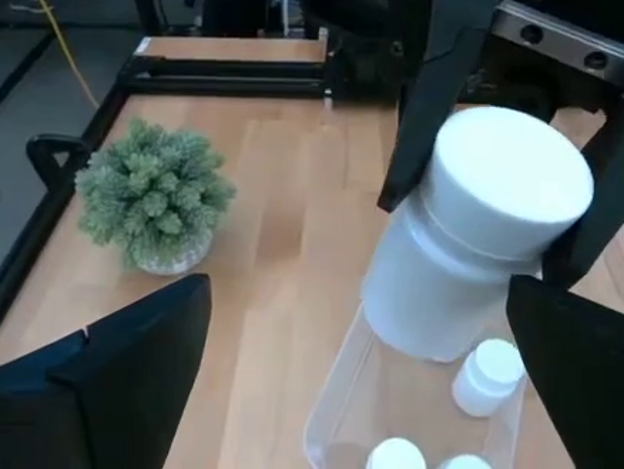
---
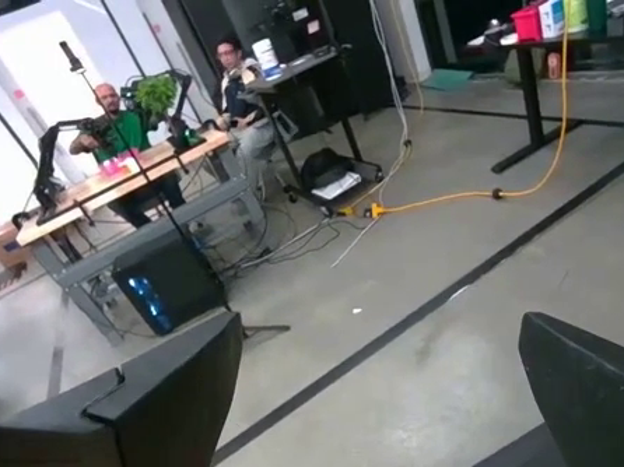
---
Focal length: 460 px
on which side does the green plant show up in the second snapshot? left
